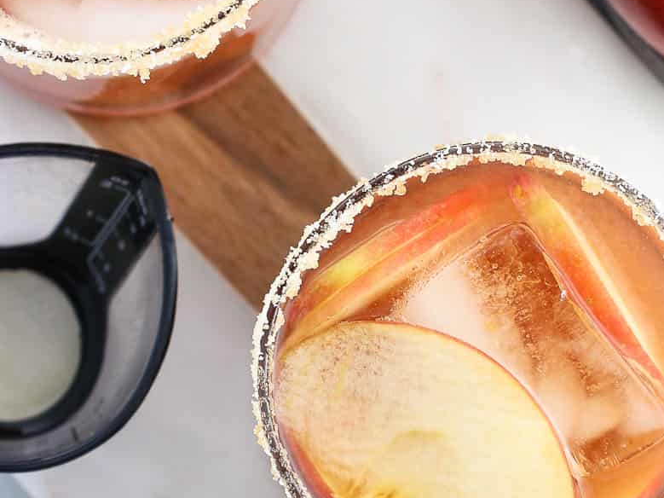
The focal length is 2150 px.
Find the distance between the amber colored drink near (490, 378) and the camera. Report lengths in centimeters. about 38.9 centimeters
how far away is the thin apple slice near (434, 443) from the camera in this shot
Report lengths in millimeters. about 391 millimeters
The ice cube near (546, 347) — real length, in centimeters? about 5.0 centimeters
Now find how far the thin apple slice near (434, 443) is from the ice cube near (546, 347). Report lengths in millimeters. about 29 millimeters
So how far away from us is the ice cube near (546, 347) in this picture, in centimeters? about 40.2 centimeters
